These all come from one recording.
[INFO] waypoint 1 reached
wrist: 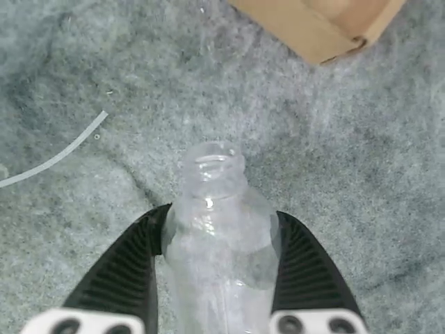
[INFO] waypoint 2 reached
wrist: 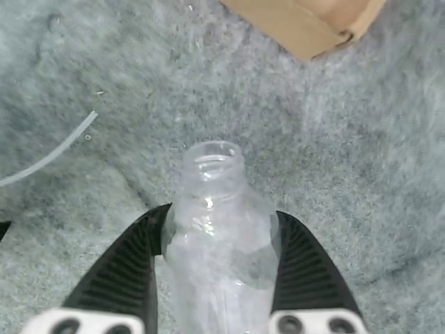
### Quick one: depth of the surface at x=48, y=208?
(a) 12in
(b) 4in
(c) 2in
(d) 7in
d

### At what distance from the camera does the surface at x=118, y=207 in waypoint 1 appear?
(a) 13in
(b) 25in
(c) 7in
c

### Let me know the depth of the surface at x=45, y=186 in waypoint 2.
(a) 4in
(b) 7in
b

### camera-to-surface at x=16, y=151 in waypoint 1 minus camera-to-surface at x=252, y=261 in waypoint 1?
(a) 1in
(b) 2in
b

